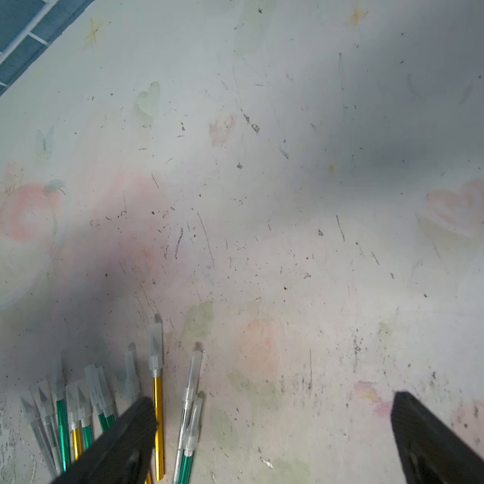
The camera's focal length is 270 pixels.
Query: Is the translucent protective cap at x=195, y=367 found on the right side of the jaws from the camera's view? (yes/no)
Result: no
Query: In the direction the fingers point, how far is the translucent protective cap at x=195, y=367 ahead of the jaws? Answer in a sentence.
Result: Depth-wise, along the approach, the translucent protective cap at x=195, y=367 lies in front of the fingers by 11.8 centimetres.
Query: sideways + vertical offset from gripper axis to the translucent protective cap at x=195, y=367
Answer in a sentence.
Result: To center the translucent protective cap at x=195, y=367 on the tool axis, the gripper moves 6.8 centimetres left and 11.5 centimetres down.
